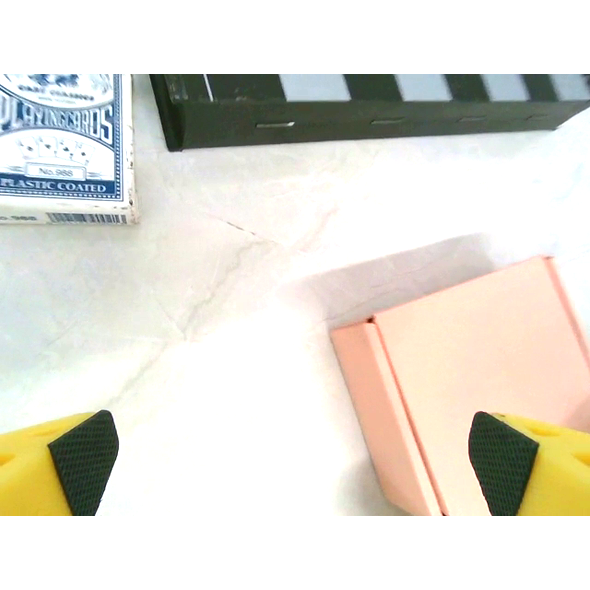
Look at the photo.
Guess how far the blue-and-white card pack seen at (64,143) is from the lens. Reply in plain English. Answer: In camera coordinates, the blue-and-white card pack seen at (64,143) has a depth of 16.4 cm.
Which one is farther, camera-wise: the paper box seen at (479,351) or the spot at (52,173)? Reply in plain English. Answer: Comparing the spot at (52,173) and the paper box seen at (479,351), the more distant object is the paper box seen at (479,351).
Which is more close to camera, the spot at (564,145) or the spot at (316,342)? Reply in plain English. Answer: Looking at the spot at (564,145) and the spot at (316,342), what sits nearer the lens is the spot at (316,342).
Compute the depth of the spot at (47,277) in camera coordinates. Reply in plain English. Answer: The spot at (47,277) appears at a camera distance of 16.8 cm.
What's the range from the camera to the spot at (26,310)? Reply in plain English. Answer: The camera is separated from the spot at (26,310) by 16.2 cm.
